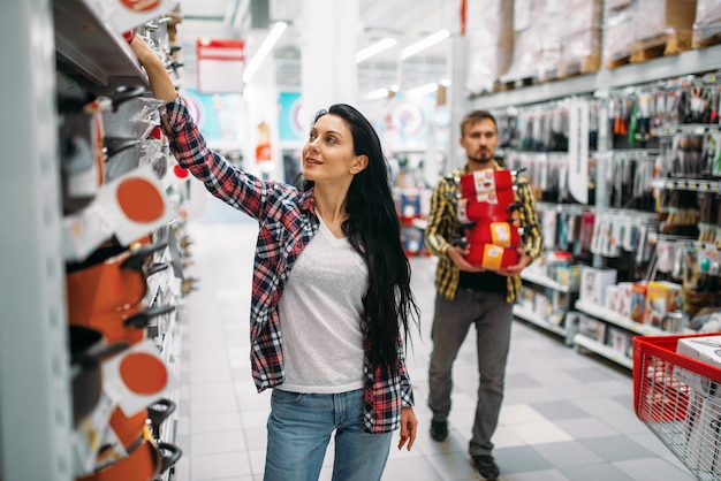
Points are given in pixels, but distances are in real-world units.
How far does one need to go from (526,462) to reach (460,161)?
14.1ft

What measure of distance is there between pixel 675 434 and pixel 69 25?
208 centimetres

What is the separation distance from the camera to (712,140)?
4.44 m

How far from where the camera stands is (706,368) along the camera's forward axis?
1911mm

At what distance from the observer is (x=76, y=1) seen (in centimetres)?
98

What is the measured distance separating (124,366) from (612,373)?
4902 mm

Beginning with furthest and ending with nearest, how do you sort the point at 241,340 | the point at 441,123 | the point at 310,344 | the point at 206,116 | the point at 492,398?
the point at 206,116 → the point at 441,123 → the point at 241,340 → the point at 492,398 → the point at 310,344

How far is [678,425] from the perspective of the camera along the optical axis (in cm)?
214

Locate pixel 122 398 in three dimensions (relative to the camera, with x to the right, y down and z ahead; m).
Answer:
(-0.38, 0.25, 1.07)

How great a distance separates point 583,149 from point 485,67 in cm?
214

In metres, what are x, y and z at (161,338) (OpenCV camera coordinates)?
(-0.58, 0.29, 1.95)

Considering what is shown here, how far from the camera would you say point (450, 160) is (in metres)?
7.46

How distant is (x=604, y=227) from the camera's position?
5.57 metres

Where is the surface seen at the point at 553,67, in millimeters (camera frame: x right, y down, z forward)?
(1771, -1592, 6098)

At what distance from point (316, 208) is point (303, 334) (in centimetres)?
40

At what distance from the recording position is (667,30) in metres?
4.76

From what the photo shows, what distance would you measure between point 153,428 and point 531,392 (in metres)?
3.73

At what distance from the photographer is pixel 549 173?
638 cm

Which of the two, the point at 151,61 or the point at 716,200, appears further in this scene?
the point at 716,200

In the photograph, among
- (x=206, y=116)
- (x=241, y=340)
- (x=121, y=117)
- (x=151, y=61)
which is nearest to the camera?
(x=121, y=117)

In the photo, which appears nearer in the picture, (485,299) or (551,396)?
(485,299)

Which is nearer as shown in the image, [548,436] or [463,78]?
[548,436]

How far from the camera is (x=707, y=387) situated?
199 cm
